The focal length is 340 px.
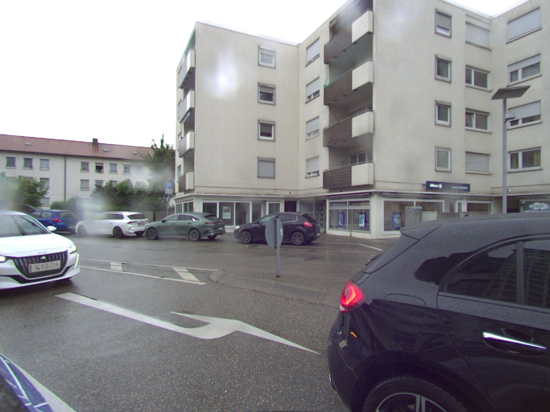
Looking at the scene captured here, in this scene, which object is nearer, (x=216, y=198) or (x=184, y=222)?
(x=184, y=222)

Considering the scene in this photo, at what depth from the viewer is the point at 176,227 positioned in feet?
58.7

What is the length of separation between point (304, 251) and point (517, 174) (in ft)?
54.9

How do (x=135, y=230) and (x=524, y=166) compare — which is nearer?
(x=135, y=230)

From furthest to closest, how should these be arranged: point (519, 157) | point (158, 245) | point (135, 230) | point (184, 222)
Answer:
1. point (519, 157)
2. point (135, 230)
3. point (184, 222)
4. point (158, 245)

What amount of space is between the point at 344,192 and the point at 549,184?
11886 millimetres

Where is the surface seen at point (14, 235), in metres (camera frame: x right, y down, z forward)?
(-5.06, 0.55, 6.84)

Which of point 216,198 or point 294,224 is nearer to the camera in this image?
point 294,224

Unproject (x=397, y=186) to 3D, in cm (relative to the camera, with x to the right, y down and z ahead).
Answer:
(695, -104, 1922)

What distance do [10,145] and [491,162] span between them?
58368 mm

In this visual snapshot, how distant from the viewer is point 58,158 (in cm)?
5028

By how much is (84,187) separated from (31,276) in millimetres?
51535

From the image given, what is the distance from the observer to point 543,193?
19808 millimetres

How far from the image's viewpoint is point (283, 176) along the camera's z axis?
26443 millimetres

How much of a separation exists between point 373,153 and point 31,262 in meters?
19.1

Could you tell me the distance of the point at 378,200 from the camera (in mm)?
18595

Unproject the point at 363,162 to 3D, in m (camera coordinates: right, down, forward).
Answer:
(6.02, -2.90, 23.15)

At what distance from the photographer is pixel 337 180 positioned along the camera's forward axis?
76.1 feet

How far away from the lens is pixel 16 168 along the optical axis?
48.0 m

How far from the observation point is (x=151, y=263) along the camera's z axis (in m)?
9.41

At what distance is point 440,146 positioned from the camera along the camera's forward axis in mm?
20615

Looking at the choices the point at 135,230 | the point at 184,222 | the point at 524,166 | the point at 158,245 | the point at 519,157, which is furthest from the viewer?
the point at 519,157

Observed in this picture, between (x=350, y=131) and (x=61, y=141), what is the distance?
2008 inches
